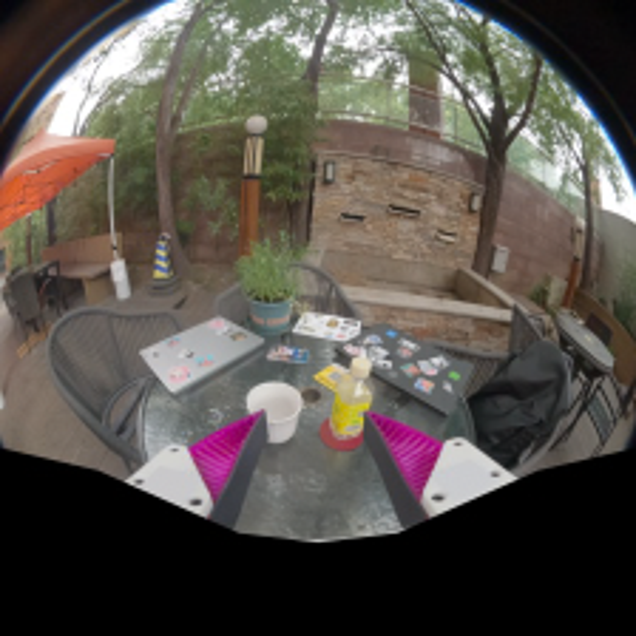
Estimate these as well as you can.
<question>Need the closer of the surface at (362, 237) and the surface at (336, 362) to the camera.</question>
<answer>surface at (336, 362)</answer>
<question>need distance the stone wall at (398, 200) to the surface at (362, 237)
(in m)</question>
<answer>0.82</answer>
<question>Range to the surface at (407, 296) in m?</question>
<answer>2.06</answer>
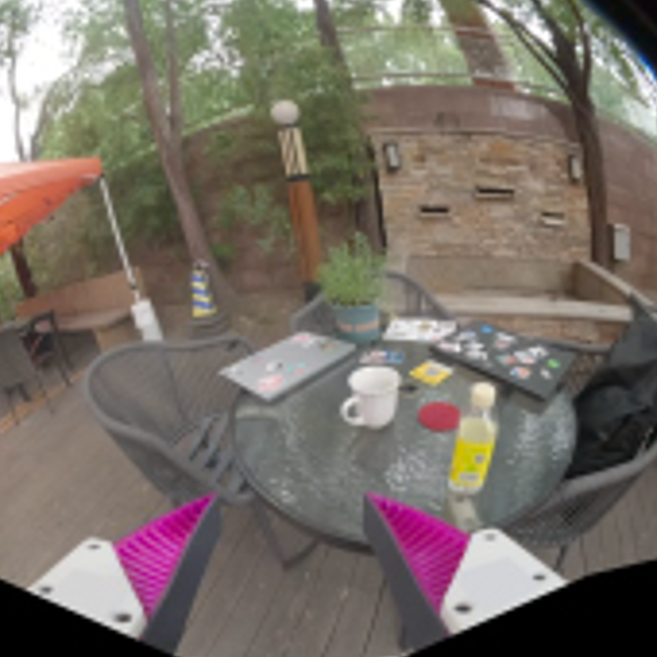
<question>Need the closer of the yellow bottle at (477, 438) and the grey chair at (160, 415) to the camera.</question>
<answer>yellow bottle</answer>
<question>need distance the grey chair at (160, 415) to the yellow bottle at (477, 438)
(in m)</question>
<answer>1.10</answer>
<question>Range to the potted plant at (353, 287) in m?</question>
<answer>0.96</answer>
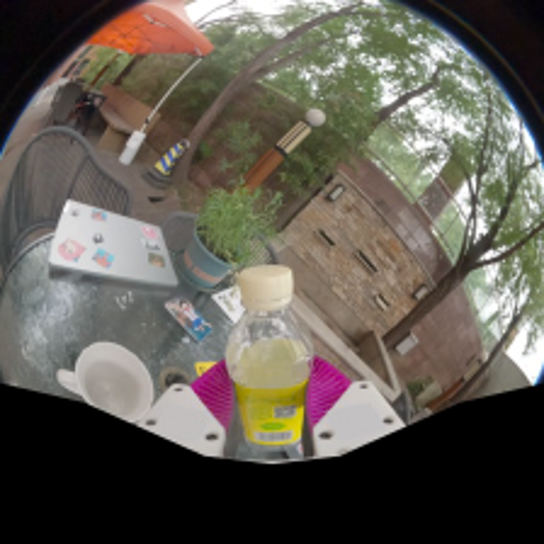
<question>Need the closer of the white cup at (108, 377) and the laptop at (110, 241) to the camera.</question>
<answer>white cup</answer>
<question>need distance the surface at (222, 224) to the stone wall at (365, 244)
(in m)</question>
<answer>3.28</answer>
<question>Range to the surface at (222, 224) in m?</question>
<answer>0.47</answer>
